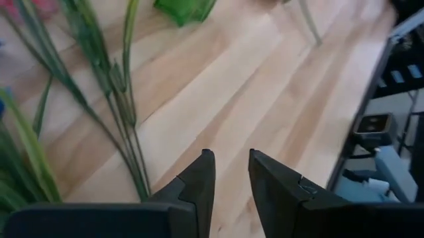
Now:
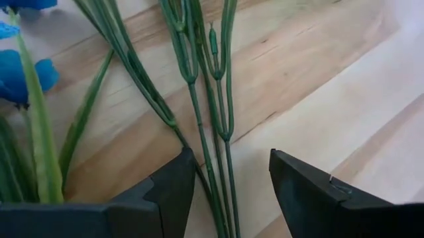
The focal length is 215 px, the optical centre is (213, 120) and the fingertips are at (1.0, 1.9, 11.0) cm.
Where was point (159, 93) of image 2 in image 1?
[87, 101]
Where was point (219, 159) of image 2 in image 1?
[130, 138]
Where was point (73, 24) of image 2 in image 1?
[17, 61]
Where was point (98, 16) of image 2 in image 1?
[43, 53]
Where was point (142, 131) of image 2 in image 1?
[82, 125]
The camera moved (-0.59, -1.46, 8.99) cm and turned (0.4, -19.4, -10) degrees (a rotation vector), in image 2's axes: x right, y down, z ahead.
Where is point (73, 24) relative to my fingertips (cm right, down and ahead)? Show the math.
Same point in image 1: (17, 61)
Lens distortion: small
With the camera's turn undone = (17, 61) rotated by (-0.4, 19.4, 10) degrees = (132, 53)
Shift in x = 132 - 73 = 59 px
Pixels from centre = 132 - 213 = -81 px
Depth = (focal length × move right - pixels from centre × move ahead) / shift = (215 × (-0.59) - (-81) × 8.99) / 59 = (-126.85 - (-728.19)) / 59 = 601.34 / 59 = 10.2 cm
Right of the camera ≈ -6.7 cm
Down from the camera ≈ -4.7 cm
From the fingertips = (right, down, depth) - fingertips = (-6.7, -4.7, 10.2) - (1.0, 1.9, 11.0) = (-7.7, -6.6, -0.8) cm
Is that point where the fingertips would close? no
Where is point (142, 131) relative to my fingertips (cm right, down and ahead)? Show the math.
Same point in image 1: (82, 125)
Lens distortion: small
With the camera's turn undone = (82, 125) rotated by (-0.4, 19.4, 10) degrees = (168, 112)
Shift in x = 168 - 142 = 26 px
Pixels from centre = 168 - 213 = -45 px
Depth = (focal length × move right - pixels from centre × move ahead) / shift = (215 × (-0.59) - (-45) × 8.99) / 26 = (-126.85 - (-404.55)) / 26 = 277.7 / 26 = 10.7 cm
Right of the camera = (x - centre x) × depth / focal length = (142 - 213) × 10.7 / 215 = -3.5 cm
Down from the camera = (y - centre y) × depth / focal length = (131 - 120) × 10.7 / 215 = 0.5 cm
From the fingertips = (right, down, depth) - fingertips = (-3.5, 0.5, 10.7) - (1.0, 1.9, 11.0) = (-4.5, -1.4, -0.3) cm
Is that point where the fingertips would close? maybe
